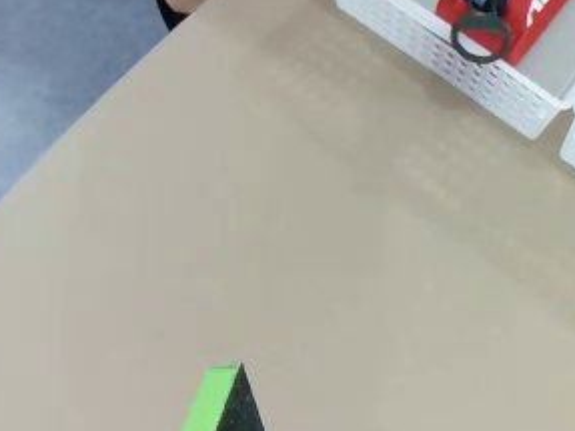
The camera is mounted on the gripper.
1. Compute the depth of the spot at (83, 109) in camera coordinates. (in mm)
1589 millimetres
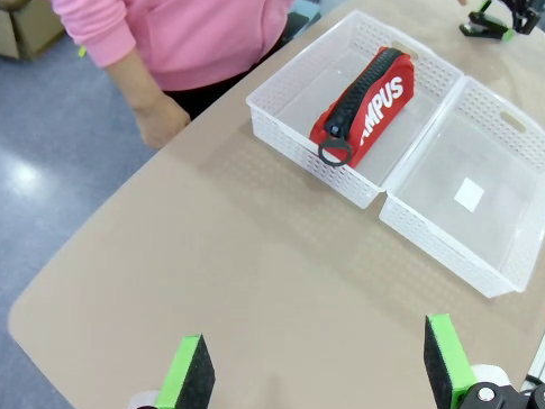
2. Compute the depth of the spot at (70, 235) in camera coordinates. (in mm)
1448 millimetres
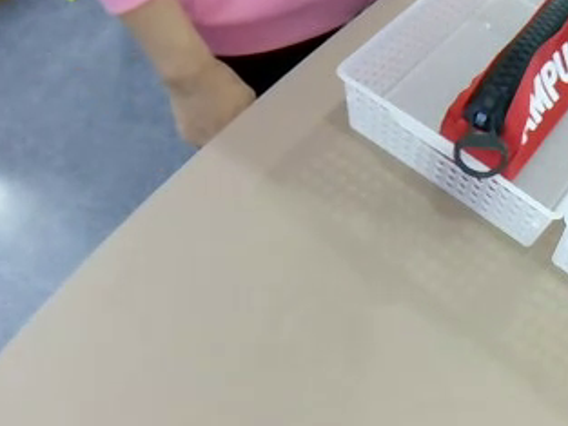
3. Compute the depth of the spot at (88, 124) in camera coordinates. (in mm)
1774 millimetres
